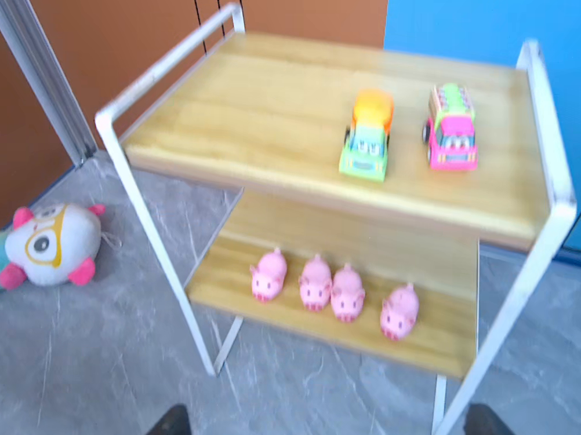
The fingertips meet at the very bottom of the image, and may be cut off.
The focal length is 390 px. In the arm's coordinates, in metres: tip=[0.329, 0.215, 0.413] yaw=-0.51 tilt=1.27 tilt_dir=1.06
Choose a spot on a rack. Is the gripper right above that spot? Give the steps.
Rack: pixel (267, 105)
Spot straight below the gripper: below the image
Gap right in the image ≈ -0.052 m
Gap up in the image ≈ 0.243 m
Image right, in the arm's axes = (cos(yaw), sin(yaw)) = (cos(-0.51), sin(-0.51)) = (0.873, -0.488)
Image up, in the arm's axes = (-sin(yaw), cos(yaw)) = (0.488, 0.873)
Move = gap right × image right + gap up × image up = -0.052 × (0.873, -0.488) + 0.243 × (0.488, 0.873) = (0.073, 0.238) m
New position = tip + move = (0.329, 0.215) + (0.073, 0.238) = (0.402, 0.453) m
Length of the move = √(0.073² + 0.238²) = 0.249 m
Lined up (within 0.02 m)? 0.249 ≥ 0.02, so no
